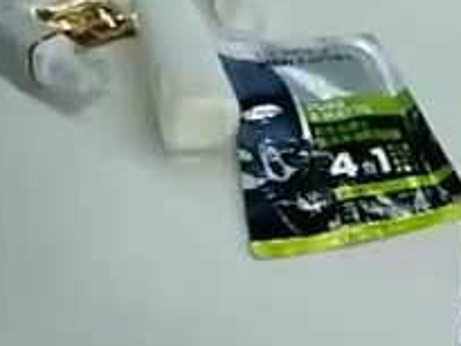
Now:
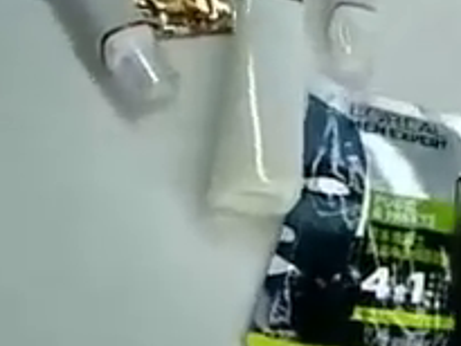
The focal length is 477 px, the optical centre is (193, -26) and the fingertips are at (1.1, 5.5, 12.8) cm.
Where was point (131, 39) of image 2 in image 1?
[53, 45]
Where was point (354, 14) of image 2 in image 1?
out of view
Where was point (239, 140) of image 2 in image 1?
[172, 78]
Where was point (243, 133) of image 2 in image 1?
[174, 72]
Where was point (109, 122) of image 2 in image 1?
[51, 120]
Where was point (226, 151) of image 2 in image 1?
[164, 92]
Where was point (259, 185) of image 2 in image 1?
[205, 105]
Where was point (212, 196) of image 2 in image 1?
[166, 135]
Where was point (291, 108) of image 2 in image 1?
[207, 54]
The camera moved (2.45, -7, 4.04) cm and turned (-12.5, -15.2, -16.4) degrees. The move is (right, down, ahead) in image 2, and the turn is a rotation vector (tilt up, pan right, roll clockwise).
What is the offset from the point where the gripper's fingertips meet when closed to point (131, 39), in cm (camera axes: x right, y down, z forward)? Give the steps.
Same point in image 1: (53, 45)
Lens distortion: small
Without the rotation = (53, 45) rotated by (12.5, 15.2, 16.4) degrees = (183, -83)
Parallax in y = -83 − 39 = -122 px
Pixels from centre = -83 − (-26) = -57 px
Depth = (focal length × move down − pixels from centre × move ahead) ÷ parallax = (477 × (-7) − (-57) × 4.04) ÷ (-122) = (-3339 − (-230.28)) ÷ (-122) = -3108.72 ÷ (-122) = 25.5 cm
Right of the camera = (x − centre x) × depth ÷ focal length = (131 − 193) × 25.5 ÷ 477 = -3.3 cm
Down from the camera = (y − centre y) × depth ÷ focal length = (39 − (-26)) × 25.5 ÷ 477 = 3.5 cm
Offset = (right, down, depth) − fingertips = (-3.3, 3.5, 25.5) − (1.1, 5.5, 12.8) = (-4.4, -2.0, 12.7) cm
Would closing now pinch that exact spot? no
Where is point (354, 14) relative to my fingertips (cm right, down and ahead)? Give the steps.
Same point in image 1: out of view, so can't triangulate
Estimated depth ≈ 28.3 cm
Right of the camera ≈ 10.0 cm
Down from the camera ≈ 2.5 cm
Offset = (right, down, depth) − fingertips = (10.0, 2.5, 28.3) − (1.1, 5.5, 12.8) = (8.9, -3.0, 15.5) cm
Would closing now pinch that exact spot? no
